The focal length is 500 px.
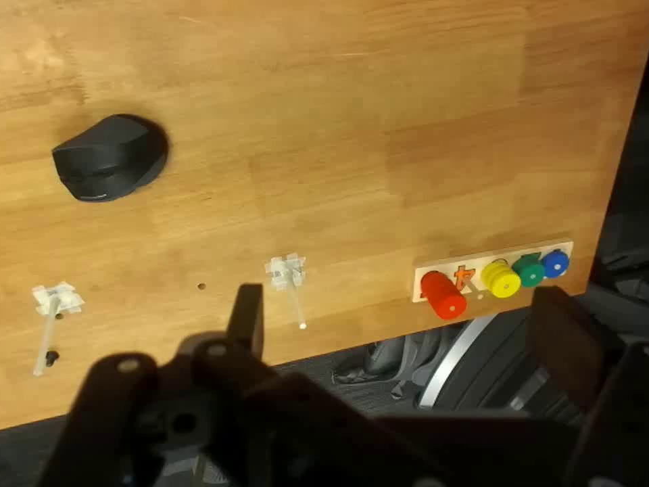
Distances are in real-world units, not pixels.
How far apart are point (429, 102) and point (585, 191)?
0.252m

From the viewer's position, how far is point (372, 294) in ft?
2.068

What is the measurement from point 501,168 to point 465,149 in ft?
0.185

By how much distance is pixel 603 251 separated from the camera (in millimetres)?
1737

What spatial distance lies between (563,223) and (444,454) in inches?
24.80

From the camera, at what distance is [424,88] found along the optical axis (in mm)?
504

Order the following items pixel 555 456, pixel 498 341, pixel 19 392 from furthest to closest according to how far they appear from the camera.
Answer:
1. pixel 498 341
2. pixel 19 392
3. pixel 555 456

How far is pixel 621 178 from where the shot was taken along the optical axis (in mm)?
1586

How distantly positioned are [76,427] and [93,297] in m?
0.497

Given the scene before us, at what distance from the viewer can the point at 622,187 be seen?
160.8cm

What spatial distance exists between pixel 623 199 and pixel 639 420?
1.798m

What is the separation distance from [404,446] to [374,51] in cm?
44.9

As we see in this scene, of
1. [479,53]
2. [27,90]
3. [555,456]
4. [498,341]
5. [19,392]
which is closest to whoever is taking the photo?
[555,456]

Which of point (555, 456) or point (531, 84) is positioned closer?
point (555, 456)

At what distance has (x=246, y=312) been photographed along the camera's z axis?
134 mm

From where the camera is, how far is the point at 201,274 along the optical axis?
55.4cm

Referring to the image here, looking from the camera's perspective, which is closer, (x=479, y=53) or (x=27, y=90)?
(x=27, y=90)

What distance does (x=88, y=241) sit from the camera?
19.66 inches

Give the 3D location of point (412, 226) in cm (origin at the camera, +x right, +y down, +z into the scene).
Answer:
(10.3, -2.0, 59.0)

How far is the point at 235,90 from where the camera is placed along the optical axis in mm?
458

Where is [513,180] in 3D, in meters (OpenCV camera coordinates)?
(0.220, -0.073, 0.592)

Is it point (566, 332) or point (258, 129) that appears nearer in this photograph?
point (566, 332)

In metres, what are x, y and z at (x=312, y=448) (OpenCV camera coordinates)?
(-0.002, 0.033, 0.080)
